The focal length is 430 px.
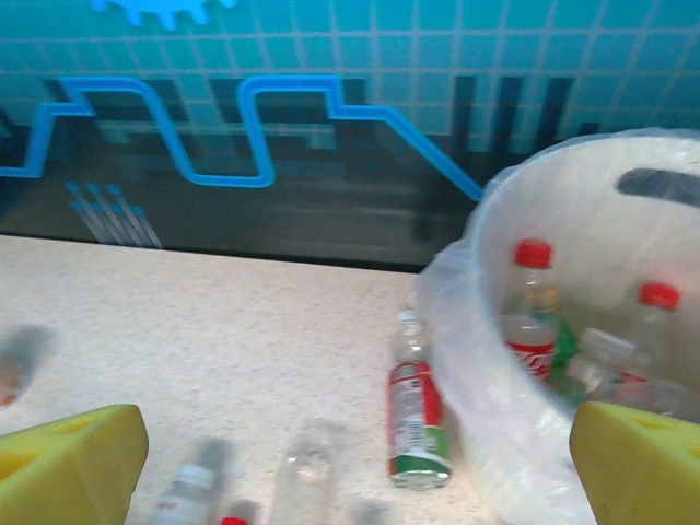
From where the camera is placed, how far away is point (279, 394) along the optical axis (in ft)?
1.757

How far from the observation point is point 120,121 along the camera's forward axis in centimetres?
52.8

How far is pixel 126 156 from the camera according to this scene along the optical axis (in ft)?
1.879

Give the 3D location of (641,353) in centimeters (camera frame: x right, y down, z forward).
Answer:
(25.7, 7.7, 37.6)

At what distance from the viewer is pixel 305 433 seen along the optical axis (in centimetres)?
50.2

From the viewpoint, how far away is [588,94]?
39.6 cm

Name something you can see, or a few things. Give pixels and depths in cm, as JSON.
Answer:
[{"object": "bin", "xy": [569, 208], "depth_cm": 35.8}]

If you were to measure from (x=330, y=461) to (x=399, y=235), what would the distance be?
0.298 m

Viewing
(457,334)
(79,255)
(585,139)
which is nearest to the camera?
(457,334)

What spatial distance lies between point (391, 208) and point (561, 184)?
0.247 metres

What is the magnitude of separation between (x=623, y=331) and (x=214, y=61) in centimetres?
49.1

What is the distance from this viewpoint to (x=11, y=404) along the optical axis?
560 millimetres

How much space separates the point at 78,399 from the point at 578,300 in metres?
0.617

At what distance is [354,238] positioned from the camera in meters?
0.614

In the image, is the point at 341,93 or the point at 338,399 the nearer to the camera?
the point at 341,93

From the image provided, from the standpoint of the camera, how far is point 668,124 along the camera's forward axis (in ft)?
1.319

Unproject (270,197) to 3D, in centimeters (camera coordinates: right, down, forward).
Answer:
(-11.0, -9.4, 58.1)

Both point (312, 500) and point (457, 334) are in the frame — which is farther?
point (312, 500)
